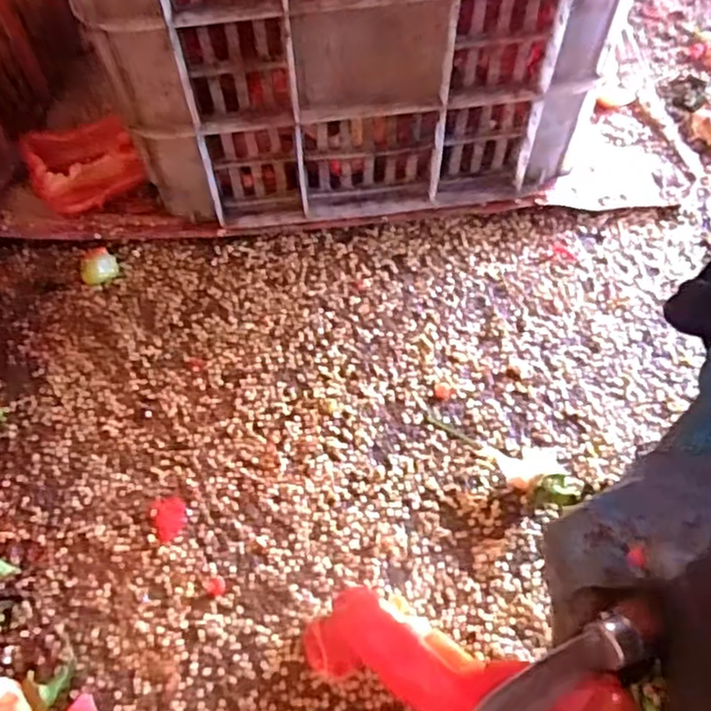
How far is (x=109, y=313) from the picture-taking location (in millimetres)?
500

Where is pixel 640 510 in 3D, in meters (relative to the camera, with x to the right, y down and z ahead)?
(0.106, 0.058, 0.259)

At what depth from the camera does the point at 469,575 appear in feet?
1.344

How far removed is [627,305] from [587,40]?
18.5cm

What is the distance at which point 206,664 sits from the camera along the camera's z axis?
382 mm

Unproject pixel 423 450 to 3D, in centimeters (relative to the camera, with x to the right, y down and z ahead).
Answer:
(4.4, 6.2, 45.0)

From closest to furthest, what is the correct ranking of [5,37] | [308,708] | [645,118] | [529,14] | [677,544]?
[677,544] → [308,708] → [529,14] → [5,37] → [645,118]

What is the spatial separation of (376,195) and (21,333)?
28.5 centimetres

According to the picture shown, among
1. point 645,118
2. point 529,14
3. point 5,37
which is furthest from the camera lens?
point 645,118

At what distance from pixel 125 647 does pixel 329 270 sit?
0.964 feet

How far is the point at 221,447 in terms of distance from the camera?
17.62 inches

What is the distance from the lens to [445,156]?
1.662ft

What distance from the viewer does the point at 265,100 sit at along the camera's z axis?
1.463 feet

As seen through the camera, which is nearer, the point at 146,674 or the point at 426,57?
the point at 146,674

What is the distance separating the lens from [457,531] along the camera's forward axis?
0.424 metres

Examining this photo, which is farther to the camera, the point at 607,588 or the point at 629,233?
the point at 629,233

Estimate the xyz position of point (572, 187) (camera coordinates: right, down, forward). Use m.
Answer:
(0.171, -0.133, 0.549)

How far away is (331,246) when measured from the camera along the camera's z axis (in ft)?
1.763

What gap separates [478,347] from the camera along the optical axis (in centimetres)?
49.1

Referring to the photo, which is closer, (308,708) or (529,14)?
(308,708)

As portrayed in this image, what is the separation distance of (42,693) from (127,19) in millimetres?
371

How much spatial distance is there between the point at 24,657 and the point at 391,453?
0.246 m

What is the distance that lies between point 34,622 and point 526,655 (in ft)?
0.924
